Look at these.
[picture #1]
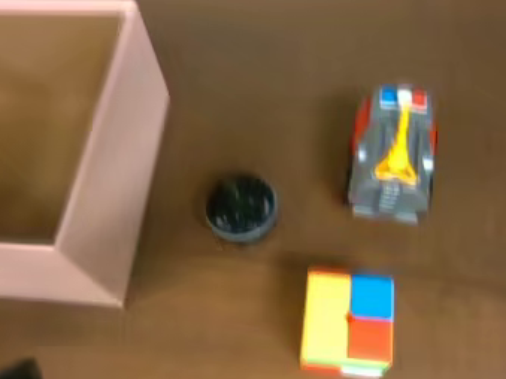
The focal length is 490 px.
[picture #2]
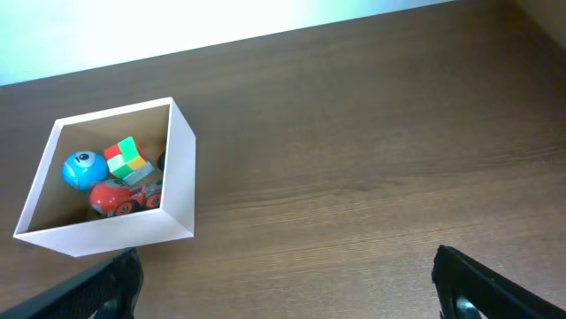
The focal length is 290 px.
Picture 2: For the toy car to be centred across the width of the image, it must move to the right.
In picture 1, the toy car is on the right.
